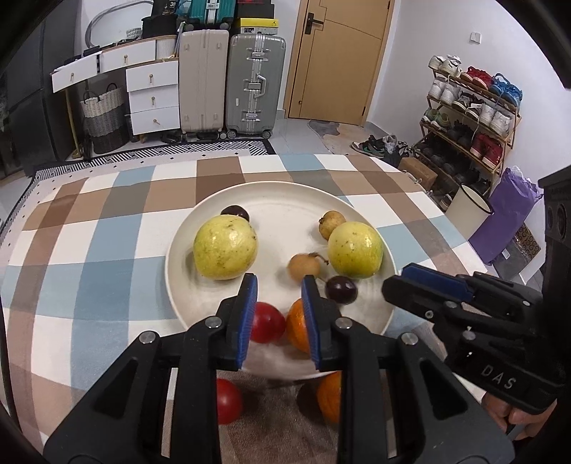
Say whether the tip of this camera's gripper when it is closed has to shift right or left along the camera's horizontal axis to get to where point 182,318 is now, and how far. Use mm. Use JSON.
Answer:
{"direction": "left", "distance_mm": 62}

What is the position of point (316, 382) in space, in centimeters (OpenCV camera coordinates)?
(2.7, 11.4, 12.5)

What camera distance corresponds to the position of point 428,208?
1.009ft

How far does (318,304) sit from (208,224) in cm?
9.9

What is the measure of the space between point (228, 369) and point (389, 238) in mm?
236

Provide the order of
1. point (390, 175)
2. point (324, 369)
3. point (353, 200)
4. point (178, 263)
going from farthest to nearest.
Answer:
1. point (390, 175)
2. point (353, 200)
3. point (178, 263)
4. point (324, 369)

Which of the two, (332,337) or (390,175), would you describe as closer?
(332,337)

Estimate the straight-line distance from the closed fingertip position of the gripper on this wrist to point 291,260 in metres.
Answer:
0.044

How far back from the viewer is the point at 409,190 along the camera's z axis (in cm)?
33.8

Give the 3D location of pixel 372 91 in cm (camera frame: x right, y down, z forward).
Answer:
(97.5, -137.1, 184.2)

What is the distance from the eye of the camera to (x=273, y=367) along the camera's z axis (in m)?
0.121

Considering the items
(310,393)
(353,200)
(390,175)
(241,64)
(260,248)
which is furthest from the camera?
(241,64)

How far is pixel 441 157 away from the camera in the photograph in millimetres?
1137

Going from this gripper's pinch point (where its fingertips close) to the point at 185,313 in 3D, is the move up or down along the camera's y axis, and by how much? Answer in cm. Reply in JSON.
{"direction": "down", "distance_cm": 2.6}

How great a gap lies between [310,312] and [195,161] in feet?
0.940

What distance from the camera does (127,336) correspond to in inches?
4.87

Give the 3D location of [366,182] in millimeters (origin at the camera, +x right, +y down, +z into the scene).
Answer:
(140, -66, 330)

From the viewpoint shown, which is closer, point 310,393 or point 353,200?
point 310,393

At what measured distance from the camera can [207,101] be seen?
118.4cm

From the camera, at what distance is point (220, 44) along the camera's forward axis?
0.926 meters

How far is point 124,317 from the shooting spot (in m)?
0.133

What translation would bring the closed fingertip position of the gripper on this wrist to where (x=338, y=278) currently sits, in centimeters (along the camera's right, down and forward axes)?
(4.7, 0.9, 3.6)

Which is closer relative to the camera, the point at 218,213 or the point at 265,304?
the point at 265,304

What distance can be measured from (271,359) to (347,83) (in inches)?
89.35

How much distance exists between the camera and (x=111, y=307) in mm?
136

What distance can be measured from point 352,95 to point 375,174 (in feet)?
6.561

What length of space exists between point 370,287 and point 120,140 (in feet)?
5.563
